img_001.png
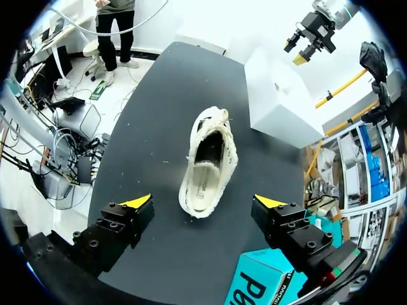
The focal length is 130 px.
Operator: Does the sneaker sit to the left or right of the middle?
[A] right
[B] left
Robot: B
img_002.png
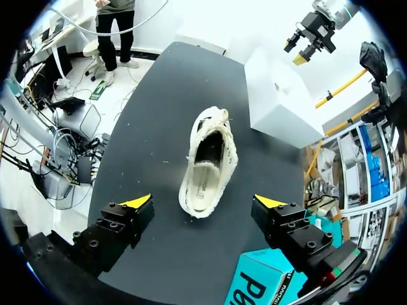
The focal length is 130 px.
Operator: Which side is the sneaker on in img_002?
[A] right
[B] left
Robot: B
